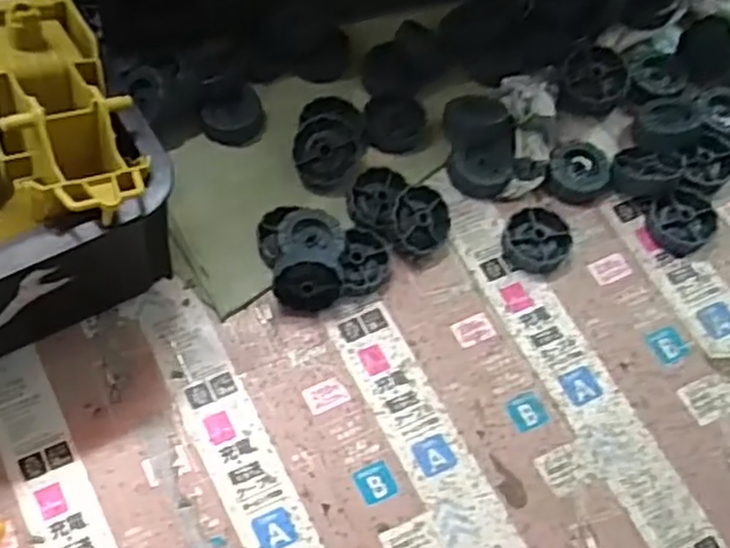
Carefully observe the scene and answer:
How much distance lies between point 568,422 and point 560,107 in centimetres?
20.5

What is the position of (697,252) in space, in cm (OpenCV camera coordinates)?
(19.4, -0.7, 48.5)

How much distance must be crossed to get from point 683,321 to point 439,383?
0.486 ft

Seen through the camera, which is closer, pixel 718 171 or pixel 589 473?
pixel 589 473

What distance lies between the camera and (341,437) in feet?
1.287

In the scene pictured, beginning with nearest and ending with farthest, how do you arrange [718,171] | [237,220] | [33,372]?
[33,372], [237,220], [718,171]

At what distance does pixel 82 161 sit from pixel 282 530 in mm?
203

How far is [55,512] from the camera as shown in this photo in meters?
0.345

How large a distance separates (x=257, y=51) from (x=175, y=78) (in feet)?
0.206

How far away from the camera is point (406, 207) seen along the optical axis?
44.7 cm

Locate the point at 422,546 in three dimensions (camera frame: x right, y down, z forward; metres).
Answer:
(0.029, 0.141, 0.369)

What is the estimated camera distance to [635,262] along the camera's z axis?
47.8cm

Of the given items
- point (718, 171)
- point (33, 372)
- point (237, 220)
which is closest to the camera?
point (33, 372)

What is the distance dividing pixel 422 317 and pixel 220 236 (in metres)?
0.127

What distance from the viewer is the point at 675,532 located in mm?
395

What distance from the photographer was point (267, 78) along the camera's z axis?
0.504 meters

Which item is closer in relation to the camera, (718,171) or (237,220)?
(237,220)

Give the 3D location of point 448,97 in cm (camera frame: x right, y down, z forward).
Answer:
(4.9, -10.7, 51.2)

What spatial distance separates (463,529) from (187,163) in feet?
0.880

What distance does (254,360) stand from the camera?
1.334 ft

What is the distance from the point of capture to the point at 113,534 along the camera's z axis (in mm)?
345

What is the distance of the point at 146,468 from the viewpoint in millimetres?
364
